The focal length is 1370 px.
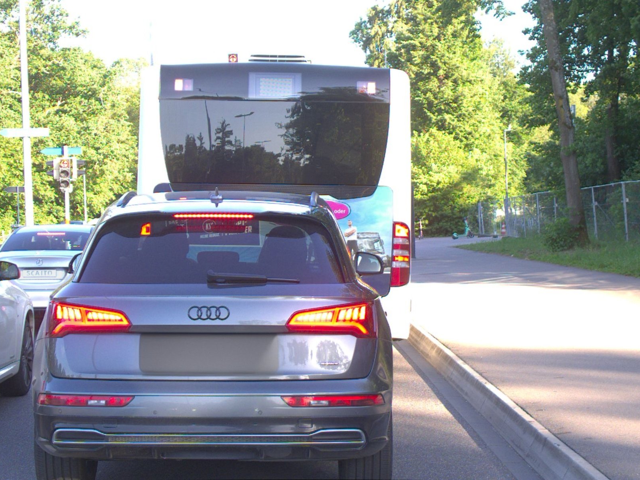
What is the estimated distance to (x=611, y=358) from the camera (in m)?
12.6

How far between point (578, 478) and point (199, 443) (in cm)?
220

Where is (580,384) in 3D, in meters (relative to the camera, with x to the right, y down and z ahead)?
(2.05, 1.13, 10.85)

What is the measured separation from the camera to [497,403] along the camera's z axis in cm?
1046

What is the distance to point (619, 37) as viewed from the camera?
156 feet

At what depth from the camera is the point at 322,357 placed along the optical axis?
6637 millimetres

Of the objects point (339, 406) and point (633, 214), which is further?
point (633, 214)

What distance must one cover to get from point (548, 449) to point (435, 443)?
1139mm

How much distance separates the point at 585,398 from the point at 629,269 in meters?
18.4

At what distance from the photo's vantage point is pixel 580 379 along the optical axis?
438 inches

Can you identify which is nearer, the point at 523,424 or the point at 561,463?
the point at 561,463

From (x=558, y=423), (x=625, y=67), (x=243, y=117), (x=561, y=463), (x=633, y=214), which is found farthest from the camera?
(x=625, y=67)

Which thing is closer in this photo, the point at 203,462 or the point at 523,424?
the point at 203,462

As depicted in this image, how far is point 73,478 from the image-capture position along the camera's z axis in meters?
7.04

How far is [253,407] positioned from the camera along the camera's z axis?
6.52m

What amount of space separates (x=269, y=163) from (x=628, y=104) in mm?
42432

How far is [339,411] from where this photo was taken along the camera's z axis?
659 centimetres

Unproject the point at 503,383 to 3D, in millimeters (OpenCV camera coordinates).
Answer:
(1486, 1149, 11109)

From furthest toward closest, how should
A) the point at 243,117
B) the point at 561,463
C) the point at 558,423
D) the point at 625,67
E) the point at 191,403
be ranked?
the point at 625,67 > the point at 243,117 > the point at 558,423 > the point at 561,463 > the point at 191,403

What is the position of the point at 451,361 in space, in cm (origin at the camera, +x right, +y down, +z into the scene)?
(130, 119, 1352)

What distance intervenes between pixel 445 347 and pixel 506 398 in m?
3.92

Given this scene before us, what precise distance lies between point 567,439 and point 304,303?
2460 millimetres

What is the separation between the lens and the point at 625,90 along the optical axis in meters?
46.0
